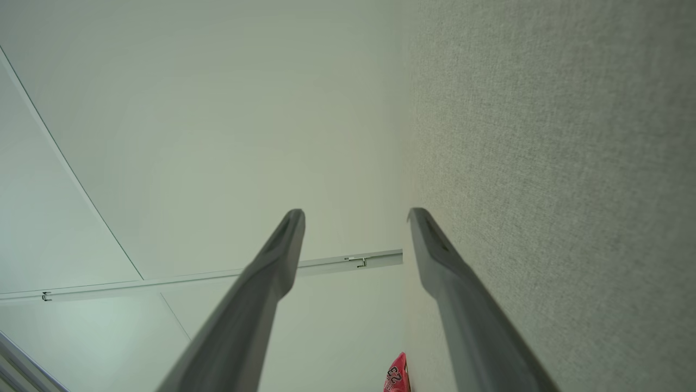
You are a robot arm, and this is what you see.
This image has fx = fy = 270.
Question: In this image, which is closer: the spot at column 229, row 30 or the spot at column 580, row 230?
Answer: The spot at column 580, row 230.

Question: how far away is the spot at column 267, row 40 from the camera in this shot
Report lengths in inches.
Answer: Approx. 20.0 inches.

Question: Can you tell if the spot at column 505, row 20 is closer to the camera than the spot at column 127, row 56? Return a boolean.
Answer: True

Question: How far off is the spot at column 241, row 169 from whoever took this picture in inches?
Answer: Approx. 24.6 inches.

